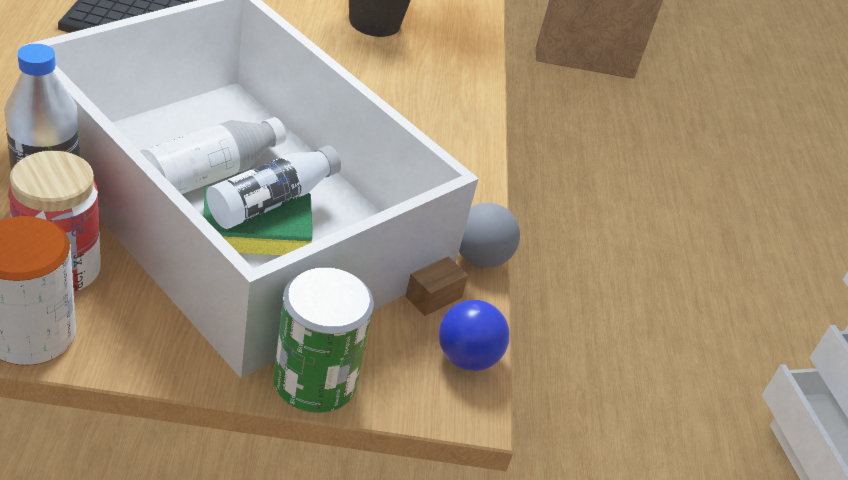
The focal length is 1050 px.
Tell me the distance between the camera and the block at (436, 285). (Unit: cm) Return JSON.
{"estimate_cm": 100}

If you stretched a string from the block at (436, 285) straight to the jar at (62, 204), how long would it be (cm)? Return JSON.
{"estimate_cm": 35}

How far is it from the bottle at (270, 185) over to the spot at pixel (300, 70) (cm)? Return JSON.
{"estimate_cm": 18}

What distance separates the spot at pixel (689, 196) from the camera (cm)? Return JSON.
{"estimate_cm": 281}

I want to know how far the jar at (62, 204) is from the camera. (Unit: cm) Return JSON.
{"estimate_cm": 88}

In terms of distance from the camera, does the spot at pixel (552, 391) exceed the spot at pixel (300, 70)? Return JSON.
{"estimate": true}

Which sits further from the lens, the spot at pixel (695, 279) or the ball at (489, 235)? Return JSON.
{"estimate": "spot at pixel (695, 279)"}

